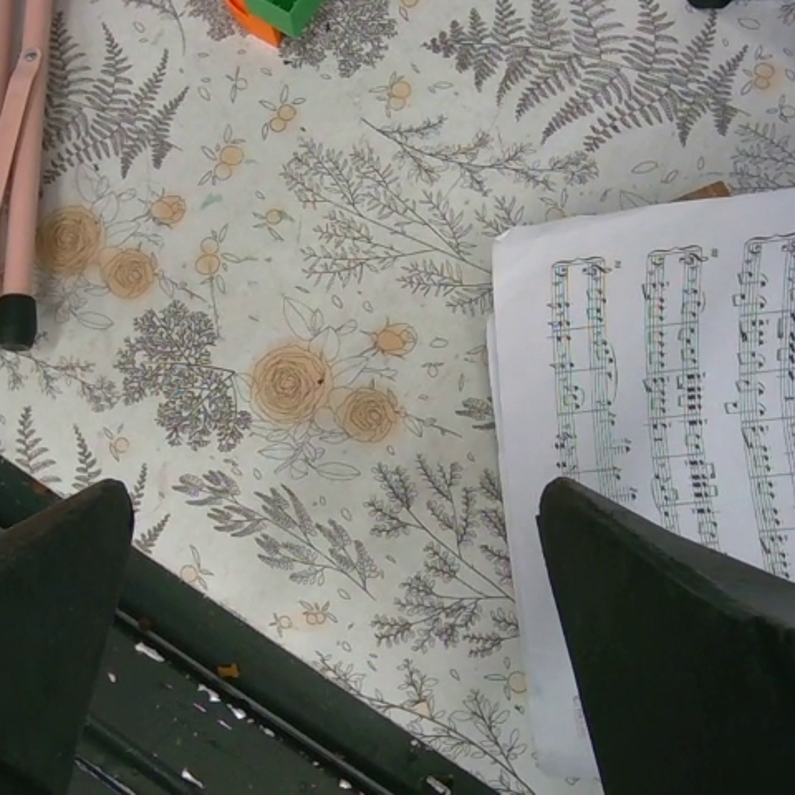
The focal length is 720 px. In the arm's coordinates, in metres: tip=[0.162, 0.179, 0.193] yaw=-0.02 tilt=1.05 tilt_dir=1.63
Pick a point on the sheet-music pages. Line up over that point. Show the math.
Sheet-music pages: pixel (789, 399)
Spot straight below the gripper: (397, 513)
Gap right in the image ~ 0.175 m
Gap up in the image ~ 0.049 m
Image right, in the arm's axes = (cos(yaw), sin(yaw)) = (cos(-0.02), sin(-0.02)) = (1.000, -0.020)
Image up, in the arm's axes = (-sin(yaw), cos(yaw)) = (0.020, 1.000)
Move = gap right * image right + gap up * image up = 0.175 * (1.000, -0.020) + 0.049 * (0.020, 1.000) = (0.176, 0.045) m
Target = tip + move = (0.162, 0.179) + (0.176, 0.045) = (0.338, 0.224) m
Distance to move = sqrt(0.176**2 + 0.045**2) = 0.182 m
Lined up already (within 0.02 m)? 0.182 >= 0.02, so no
